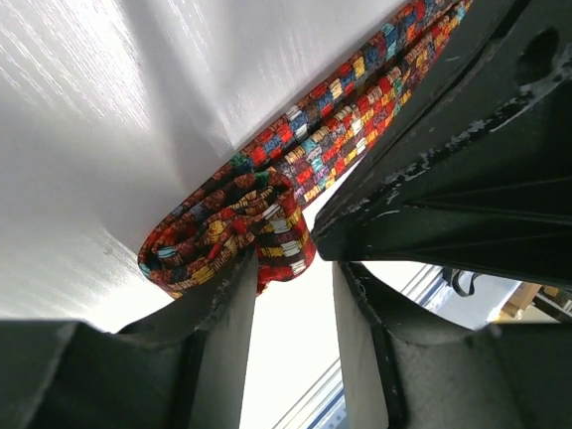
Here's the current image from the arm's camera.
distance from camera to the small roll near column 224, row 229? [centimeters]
About 13.6 centimeters.

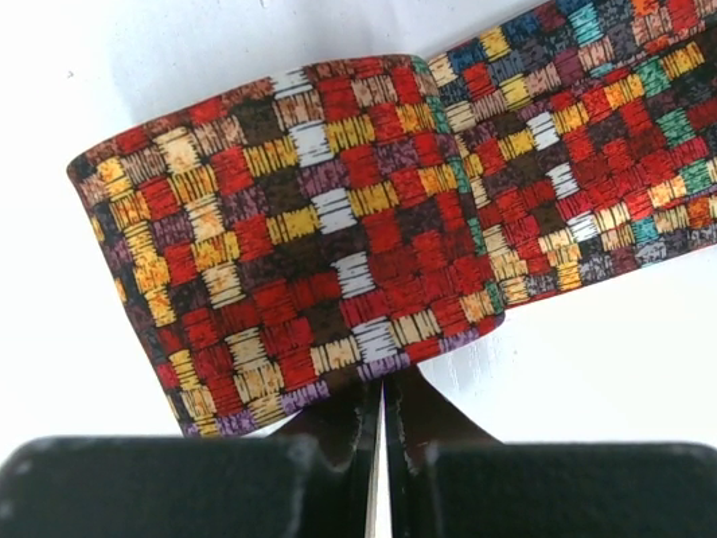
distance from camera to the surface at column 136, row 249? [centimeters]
About 10.1 centimeters.

